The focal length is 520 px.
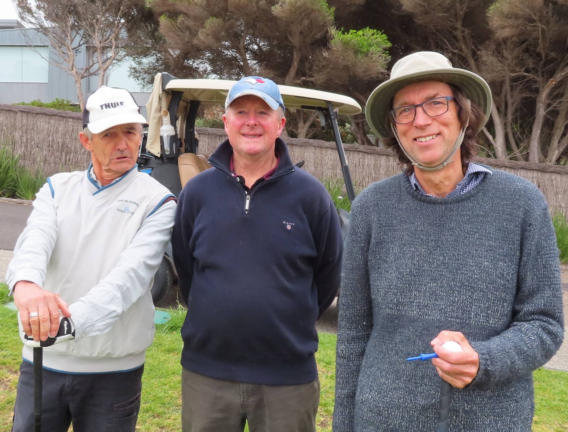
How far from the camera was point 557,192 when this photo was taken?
10.6m

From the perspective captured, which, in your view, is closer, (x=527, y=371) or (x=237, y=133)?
(x=527, y=371)

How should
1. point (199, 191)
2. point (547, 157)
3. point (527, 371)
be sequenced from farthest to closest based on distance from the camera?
1. point (547, 157)
2. point (199, 191)
3. point (527, 371)

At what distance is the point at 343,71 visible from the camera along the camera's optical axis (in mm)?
12957

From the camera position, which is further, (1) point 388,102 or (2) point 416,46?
(2) point 416,46

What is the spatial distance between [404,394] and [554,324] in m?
0.51

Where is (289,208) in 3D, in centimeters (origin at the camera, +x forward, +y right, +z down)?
(229, 2, -3)

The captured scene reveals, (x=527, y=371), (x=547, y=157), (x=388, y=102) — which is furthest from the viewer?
(x=547, y=157)

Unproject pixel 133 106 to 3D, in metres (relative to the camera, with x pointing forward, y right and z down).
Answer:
(2.29, -0.66, -0.48)

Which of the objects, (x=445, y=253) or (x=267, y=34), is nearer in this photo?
(x=445, y=253)

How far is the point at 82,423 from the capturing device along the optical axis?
2183 mm

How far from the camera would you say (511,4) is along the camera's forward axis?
10.6m

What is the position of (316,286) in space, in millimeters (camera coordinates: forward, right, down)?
(2469, 155, 333)

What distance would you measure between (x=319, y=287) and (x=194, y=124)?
3.97m

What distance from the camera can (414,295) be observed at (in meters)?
1.69

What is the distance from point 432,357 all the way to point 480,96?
0.96 metres

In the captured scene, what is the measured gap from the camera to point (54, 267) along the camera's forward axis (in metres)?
2.15

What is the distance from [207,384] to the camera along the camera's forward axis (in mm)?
2254

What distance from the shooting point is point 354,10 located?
13865 mm

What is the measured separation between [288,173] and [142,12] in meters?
19.3

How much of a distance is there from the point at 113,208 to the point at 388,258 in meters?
1.15

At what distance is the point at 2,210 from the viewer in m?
9.79

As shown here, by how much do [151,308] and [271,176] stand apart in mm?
783
